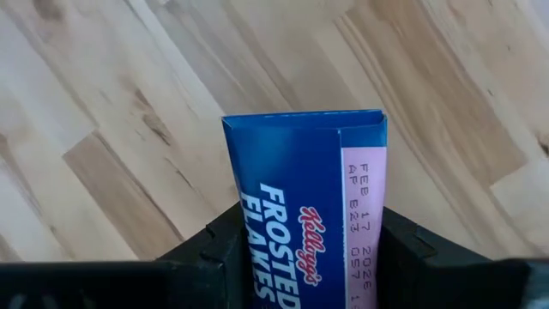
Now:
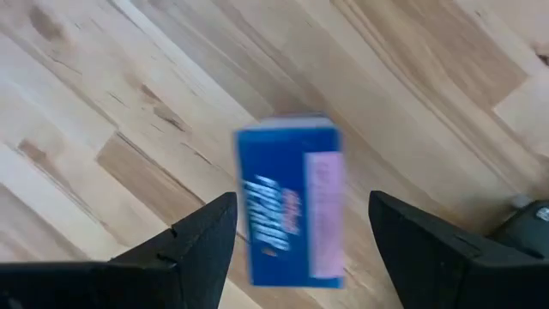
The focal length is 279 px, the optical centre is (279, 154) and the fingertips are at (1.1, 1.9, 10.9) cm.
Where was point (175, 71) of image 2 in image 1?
[175, 81]
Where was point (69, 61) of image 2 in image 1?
[62, 46]
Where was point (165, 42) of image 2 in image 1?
[172, 51]
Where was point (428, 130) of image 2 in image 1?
[424, 194]
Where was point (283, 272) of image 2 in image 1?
out of view
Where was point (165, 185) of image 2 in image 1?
[136, 200]
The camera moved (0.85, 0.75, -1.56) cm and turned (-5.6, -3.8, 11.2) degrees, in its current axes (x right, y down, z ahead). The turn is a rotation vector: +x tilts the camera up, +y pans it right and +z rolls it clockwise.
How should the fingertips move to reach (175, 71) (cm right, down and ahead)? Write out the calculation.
In image 1: (175, 81)
Lens distortion: small
With the camera's turn undone = (175, 81) rotated by (5.6, 3.8, -11.2) degrees = (178, 74)
Parallax in x = 178 − 175 = 3 px, too small to triangulate
Estimated depth ≈ 23.2 cm
Right of the camera ≈ -8.8 cm
Down from the camera ≈ -7.0 cm
Offset = (right, down, depth) − fingertips = (-8.8, -7.0, 23.2) − (1.1, 1.9, 10.9) = (-9.9, -8.9, 12.3) cm
Would closing now pinch that exact spot? no
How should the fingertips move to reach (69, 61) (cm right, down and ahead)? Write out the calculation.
In image 1: (62, 46)
Lens distortion: small
With the camera's turn undone = (62, 46) rotated by (5.6, 3.8, -11.2) degrees = (65, 63)
Parallax in x = 65 − 69 = -4 px, too small to triangulate
Estimated depth ≈ 23.9 cm
Right of the camera ≈ -18.3 cm
Down from the camera ≈ -8.1 cm
Offset = (right, down, depth) − fingertips = (-18.3, -8.1, 23.9) − (1.1, 1.9, 10.9) = (-19.4, -10.0, 13.0) cm
Would closing now pinch that exact spot? no
